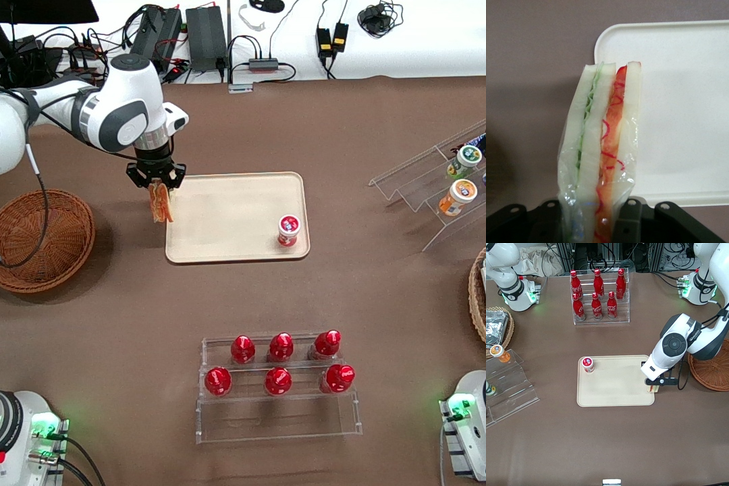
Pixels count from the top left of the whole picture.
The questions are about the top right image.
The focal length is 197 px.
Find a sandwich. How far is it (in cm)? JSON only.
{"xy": [602, 147], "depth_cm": 12.9}
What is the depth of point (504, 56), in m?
0.26
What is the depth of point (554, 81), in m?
0.27
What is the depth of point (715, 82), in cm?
26.5
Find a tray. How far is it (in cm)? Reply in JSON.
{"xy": [701, 101], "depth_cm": 27.3}
